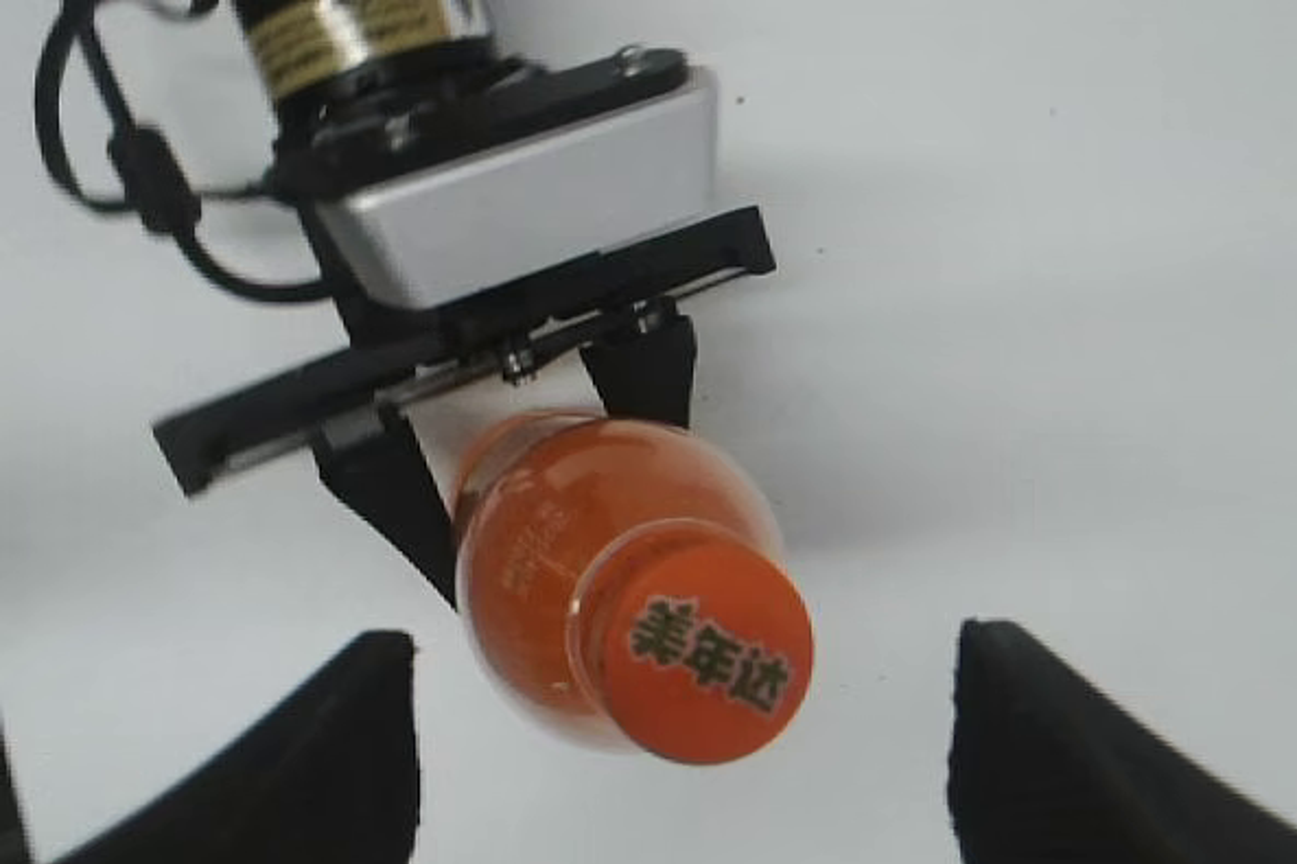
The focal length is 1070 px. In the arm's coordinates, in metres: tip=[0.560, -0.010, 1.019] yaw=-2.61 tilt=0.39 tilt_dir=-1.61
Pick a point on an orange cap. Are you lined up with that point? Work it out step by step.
Orange cap: at (707, 644)
Where the gripper would land: (662, 668)
Offset right in the picture ≈ 0.006 m
Offset up in the picture ≈ 0.002 m
Picture right, in the arm's axes = (cos(yaw), sin(yaw)) = (cos(-2.61), sin(-2.61)) = (-0.862, -0.507)
Picture up, in the arm's axes = (-sin(yaw), cos(yaw)) = (0.507, -0.862)
Move = offset right × picture right + offset up × picture up = 0.006 × (-0.862, -0.507) + 0.002 × (0.507, -0.862) = (-0.004, -0.005) m
Target = tip + move = (0.560, -0.010) + (-0.004, -0.005) = (0.556, -0.015) m
Distance to move = √((-0.004)² + (-0.005)²) = 0.006 m
Lined up (within 0.02 m)? 0.006 < 0.02, so yes
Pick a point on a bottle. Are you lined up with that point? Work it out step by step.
Bottle: at (628, 602)
Where the gripper would land: (662, 668)
Offset right in the picture ≈ -0.003 m
Offset up in the picture ≈ 0.008 m
Picture right, in the arm's axes = (cos(yaw), sin(yaw)) = (cos(-2.61), sin(-2.61)) = (-0.862, -0.507)
Picture up, in the arm's axes = (-sin(yaw), cos(yaw)) = (0.507, -0.862)
Move = offset right × picture right + offset up × picture up = -0.003 × (-0.862, -0.507) + 0.008 × (0.507, -0.862) = (0.007, -0.005) m
Target = tip + move = (0.560, -0.010) + (0.007, -0.005) = (0.567, -0.015) m
Distance to move = √(0.007² + (-0.005)²) = 0.009 m
Lined up (within 0.02 m)? 0.009 < 0.02, so yes
